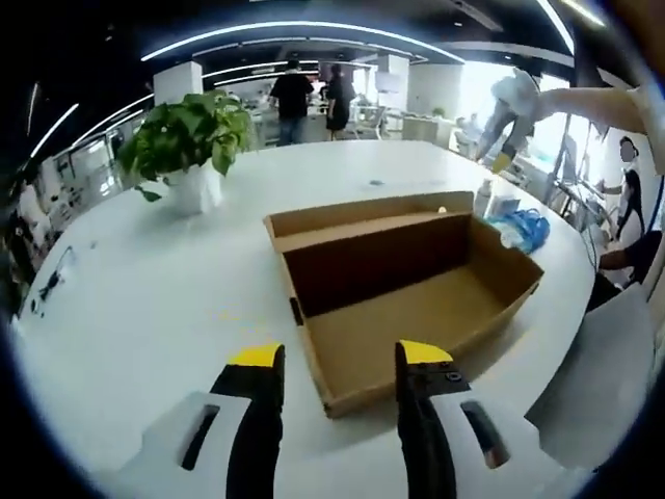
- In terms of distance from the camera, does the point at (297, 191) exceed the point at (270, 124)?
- No.
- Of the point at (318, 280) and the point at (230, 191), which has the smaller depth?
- The point at (318, 280).
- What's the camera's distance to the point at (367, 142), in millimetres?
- 1028 mm.
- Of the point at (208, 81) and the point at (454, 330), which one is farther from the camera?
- The point at (208, 81).
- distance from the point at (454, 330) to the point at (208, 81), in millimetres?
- 6795 mm.
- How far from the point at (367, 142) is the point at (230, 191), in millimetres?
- 753 mm.
